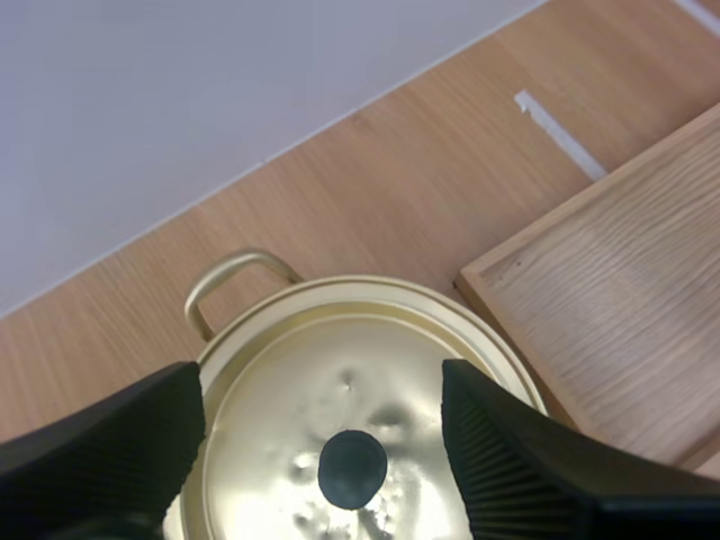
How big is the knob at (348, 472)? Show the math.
True size ≈ 3.0 cm
Edge pixels: (333, 504), (368, 433)
Size in the image = √((368 - 333)² + (504 - 433)²) = 79 px
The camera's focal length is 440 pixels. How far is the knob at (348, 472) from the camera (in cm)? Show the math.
Depth = focal length · true size / size in the image = 440 · 3.0 / 79 = 16.7 cm
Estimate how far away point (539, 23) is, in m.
0.35
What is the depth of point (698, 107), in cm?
31.5
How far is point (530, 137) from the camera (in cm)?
31.4
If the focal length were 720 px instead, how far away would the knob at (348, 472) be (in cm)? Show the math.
Depth = focal length · true size / size in the image = 720 · 3.0 / 79 = 27.3 cm
